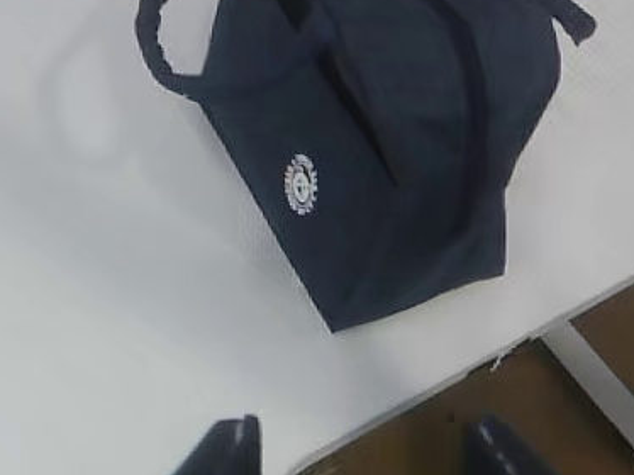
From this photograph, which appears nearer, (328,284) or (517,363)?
(328,284)

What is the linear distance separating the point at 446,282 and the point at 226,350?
0.450 ft

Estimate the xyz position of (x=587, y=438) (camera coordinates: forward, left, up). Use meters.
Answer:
(1.282, -0.421, -0.313)

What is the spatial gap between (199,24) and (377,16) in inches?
11.72

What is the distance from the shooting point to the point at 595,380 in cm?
130.6

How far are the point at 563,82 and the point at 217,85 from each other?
32.1 centimetres

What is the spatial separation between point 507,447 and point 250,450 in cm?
3.3

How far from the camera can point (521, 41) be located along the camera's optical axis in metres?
0.398

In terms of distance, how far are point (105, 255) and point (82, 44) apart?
201 millimetres

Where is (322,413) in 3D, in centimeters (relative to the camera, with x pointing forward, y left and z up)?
(47.1, -0.3, -10.0)

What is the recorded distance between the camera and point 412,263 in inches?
17.92

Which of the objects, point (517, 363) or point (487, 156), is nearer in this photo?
point (487, 156)

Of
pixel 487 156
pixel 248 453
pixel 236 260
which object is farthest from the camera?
pixel 236 260

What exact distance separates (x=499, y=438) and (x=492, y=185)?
1.072 feet

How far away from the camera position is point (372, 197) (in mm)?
426

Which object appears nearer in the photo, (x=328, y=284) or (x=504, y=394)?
(x=328, y=284)

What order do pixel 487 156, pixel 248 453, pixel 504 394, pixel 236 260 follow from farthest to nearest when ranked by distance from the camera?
pixel 504 394
pixel 236 260
pixel 487 156
pixel 248 453

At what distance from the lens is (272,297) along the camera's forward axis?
0.516 meters

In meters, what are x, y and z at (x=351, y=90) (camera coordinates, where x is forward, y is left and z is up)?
(0.404, -0.017, 0.071)

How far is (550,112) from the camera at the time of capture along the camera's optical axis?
0.630 meters

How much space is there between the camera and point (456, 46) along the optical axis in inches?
15.42

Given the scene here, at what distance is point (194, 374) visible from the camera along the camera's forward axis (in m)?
0.482

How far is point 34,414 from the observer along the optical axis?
46.3 cm
